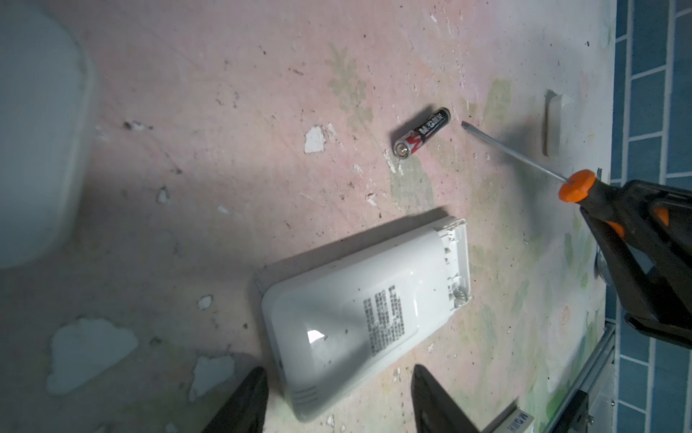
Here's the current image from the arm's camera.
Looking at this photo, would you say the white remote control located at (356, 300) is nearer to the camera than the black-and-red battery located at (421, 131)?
yes
